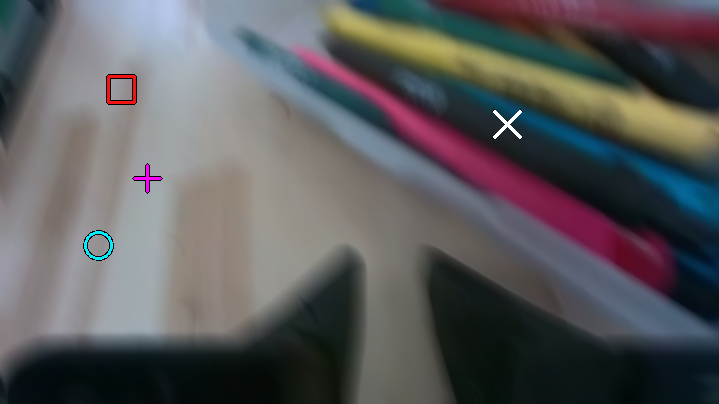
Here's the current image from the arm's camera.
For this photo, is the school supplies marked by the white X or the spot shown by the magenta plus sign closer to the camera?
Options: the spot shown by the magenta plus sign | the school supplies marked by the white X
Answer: the school supplies marked by the white X
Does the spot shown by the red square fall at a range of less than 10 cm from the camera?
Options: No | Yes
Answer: No
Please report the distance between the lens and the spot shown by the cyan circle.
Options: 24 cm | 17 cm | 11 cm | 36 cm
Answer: 17 cm
